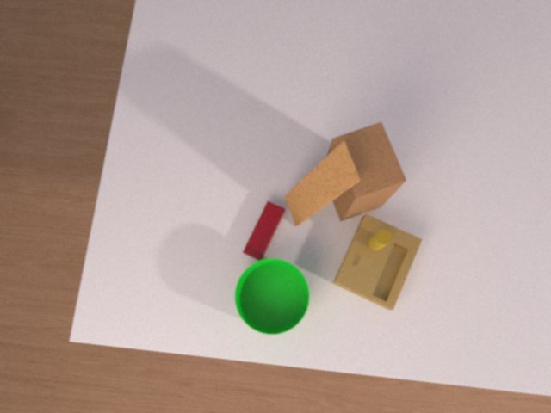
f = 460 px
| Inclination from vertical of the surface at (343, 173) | 23° |
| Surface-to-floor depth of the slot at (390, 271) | 1.6 centimetres |
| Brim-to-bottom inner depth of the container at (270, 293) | 5.7 centimetres |
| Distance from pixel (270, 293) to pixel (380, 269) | 17.0 centimetres |
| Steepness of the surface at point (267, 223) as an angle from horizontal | 0° |
